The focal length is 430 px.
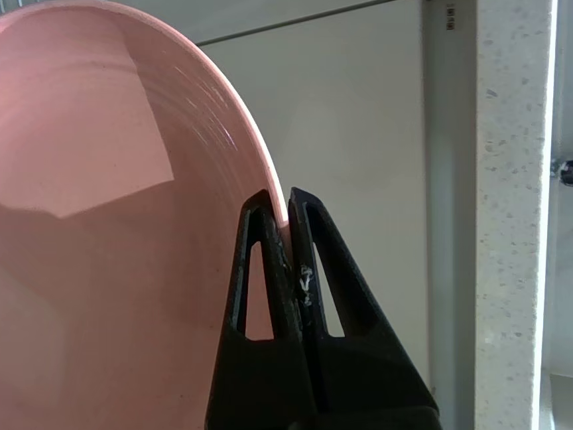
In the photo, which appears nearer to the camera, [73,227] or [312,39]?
[73,227]

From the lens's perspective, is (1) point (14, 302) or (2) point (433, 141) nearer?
(1) point (14, 302)

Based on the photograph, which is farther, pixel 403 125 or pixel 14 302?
pixel 403 125

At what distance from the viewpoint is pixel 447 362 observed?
353 mm

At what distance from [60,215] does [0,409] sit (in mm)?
83

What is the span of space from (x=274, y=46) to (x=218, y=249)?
25.4 cm

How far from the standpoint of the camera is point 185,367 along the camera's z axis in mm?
160

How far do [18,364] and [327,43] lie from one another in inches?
11.62

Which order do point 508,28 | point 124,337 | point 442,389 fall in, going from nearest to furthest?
point 124,337, point 508,28, point 442,389

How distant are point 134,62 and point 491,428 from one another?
0.352m

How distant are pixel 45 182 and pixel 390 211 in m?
0.250

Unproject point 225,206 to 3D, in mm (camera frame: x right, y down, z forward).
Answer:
(-22, -3, 155)

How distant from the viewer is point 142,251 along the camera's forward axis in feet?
0.567

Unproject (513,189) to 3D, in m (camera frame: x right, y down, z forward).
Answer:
(0.144, -0.016, 0.285)

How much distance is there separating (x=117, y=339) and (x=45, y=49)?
117 mm

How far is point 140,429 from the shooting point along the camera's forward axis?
15.6 cm

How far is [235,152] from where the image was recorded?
143 mm

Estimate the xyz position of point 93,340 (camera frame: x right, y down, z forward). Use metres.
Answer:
(-0.081, 0.053, 0.175)

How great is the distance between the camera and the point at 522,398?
0.315 m

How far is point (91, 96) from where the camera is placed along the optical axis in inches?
6.51

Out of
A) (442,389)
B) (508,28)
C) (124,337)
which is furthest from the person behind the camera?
(442,389)

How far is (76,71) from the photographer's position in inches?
6.40

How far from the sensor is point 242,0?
0.367 m
